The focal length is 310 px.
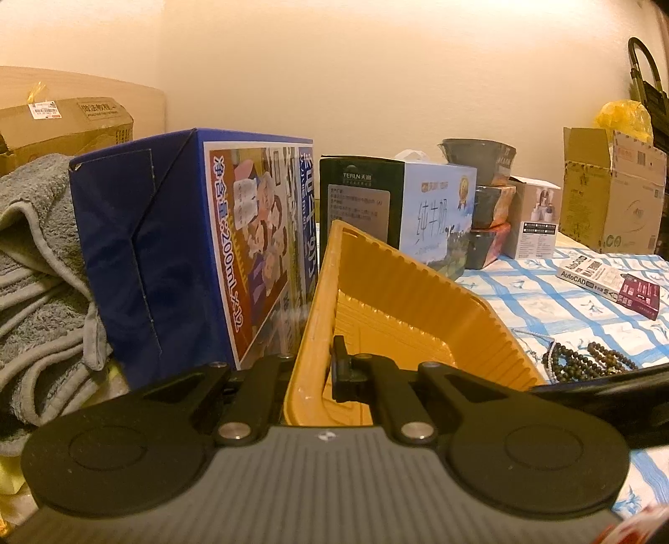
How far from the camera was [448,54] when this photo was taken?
0.971 metres

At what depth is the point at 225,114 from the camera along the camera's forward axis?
1.102 meters

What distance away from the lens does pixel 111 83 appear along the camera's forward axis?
0.706m

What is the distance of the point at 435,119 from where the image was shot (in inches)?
42.42

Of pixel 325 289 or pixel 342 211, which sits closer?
pixel 325 289

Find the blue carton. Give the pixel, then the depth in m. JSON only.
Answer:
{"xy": [234, 251], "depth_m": 0.149}

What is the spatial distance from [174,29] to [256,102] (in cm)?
56.6

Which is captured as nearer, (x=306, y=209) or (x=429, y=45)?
(x=306, y=209)

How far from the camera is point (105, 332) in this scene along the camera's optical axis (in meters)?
0.155

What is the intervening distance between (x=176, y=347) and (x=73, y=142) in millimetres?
552

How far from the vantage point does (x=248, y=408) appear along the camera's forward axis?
66 millimetres

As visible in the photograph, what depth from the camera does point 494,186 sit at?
0.523 metres

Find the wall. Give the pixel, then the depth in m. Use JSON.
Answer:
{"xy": [376, 63], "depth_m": 1.011}

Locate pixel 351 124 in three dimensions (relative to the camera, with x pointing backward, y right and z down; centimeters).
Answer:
(-110.5, 9.7, -53.7)

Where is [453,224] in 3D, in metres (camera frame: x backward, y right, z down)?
(-0.443, 0.195, -0.061)

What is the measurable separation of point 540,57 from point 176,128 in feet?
5.412

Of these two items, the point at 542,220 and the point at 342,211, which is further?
the point at 542,220

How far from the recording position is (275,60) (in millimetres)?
1020

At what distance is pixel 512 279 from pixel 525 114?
995 millimetres

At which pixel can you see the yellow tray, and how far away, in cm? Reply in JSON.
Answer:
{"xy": [417, 293], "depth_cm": 32.2}
